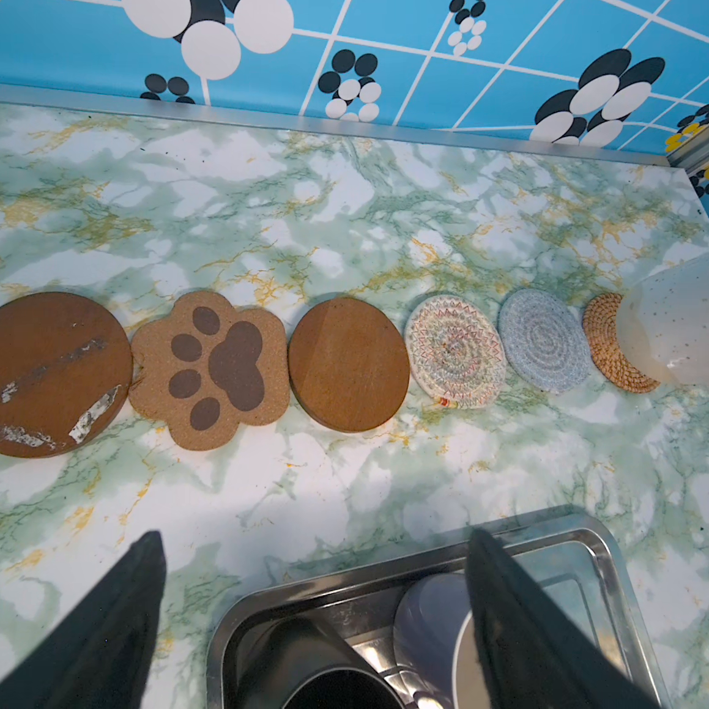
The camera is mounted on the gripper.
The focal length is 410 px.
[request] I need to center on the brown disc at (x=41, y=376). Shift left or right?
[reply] Left, judging by the image.
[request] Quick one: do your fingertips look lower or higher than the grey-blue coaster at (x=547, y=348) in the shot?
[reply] The fingertips are lower in the shot.
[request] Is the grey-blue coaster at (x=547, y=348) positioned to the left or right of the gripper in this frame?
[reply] My answer: right.
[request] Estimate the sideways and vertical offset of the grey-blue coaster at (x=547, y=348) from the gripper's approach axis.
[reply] Go 0.24 meters right and 0.13 meters down.
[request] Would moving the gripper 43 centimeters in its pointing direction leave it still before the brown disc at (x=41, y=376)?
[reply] no
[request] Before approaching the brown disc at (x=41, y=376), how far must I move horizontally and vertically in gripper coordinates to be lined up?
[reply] Go 0.19 meters left and 0.08 meters down.
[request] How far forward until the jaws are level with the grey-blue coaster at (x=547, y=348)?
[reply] Close to 0.30 meters.
